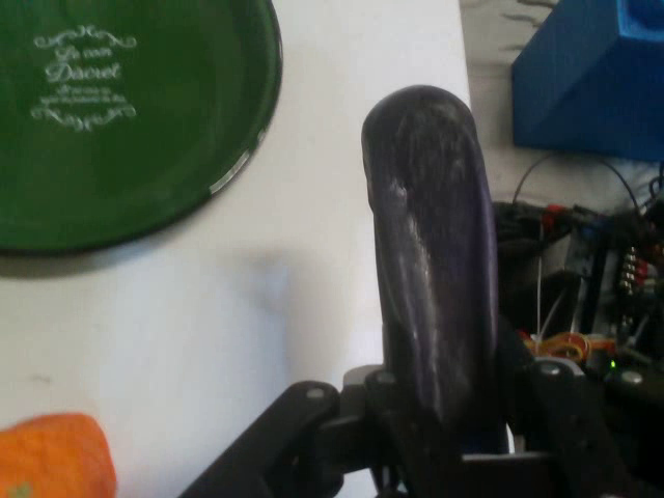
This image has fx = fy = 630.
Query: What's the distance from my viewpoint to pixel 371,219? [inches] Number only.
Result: 14
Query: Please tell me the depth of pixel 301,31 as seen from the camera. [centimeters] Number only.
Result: 38
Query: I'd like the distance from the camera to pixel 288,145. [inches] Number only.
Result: 14
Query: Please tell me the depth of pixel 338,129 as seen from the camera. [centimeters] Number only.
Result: 37
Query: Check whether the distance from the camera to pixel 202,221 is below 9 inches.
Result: nope
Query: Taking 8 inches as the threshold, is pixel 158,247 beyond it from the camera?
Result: yep
